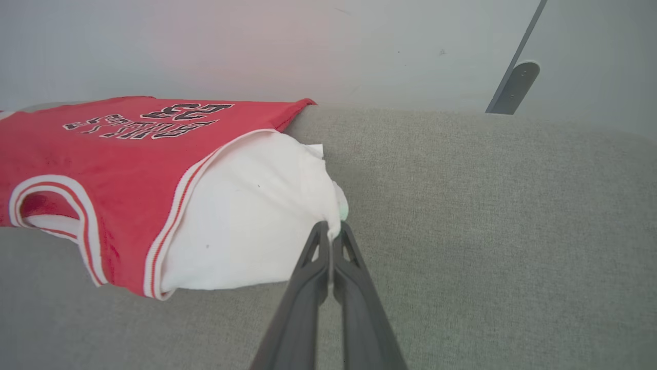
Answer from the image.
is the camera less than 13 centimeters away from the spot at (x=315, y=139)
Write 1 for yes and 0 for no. 0
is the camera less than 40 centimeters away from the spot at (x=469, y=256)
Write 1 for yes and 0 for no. 1
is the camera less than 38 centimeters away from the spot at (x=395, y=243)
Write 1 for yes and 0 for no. 1
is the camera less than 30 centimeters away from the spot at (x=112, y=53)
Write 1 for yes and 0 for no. 0
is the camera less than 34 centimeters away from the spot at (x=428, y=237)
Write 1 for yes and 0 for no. 1
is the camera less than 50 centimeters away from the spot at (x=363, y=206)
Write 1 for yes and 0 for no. 1
